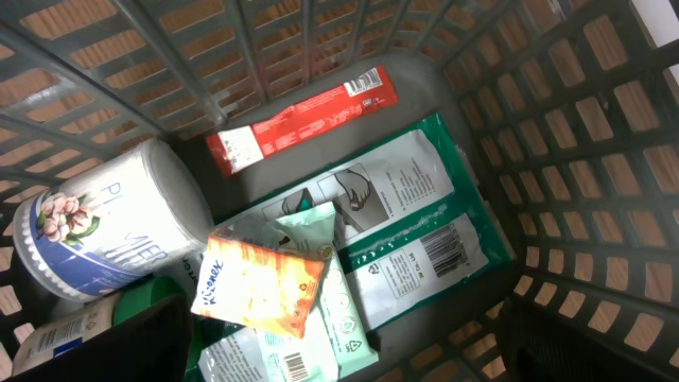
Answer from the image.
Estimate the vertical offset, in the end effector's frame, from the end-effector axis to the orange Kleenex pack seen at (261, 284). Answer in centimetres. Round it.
7 centimetres down
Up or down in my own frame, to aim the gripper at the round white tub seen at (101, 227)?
down
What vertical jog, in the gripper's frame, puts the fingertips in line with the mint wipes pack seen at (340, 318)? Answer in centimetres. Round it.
12 centimetres down
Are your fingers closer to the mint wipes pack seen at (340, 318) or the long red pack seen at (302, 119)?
the mint wipes pack
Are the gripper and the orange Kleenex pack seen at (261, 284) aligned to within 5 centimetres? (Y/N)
N
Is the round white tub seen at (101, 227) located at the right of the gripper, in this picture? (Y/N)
N
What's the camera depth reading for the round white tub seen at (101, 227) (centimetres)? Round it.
about 19 centimetres
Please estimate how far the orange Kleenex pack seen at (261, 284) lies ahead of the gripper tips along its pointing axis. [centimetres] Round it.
about 9 centimetres
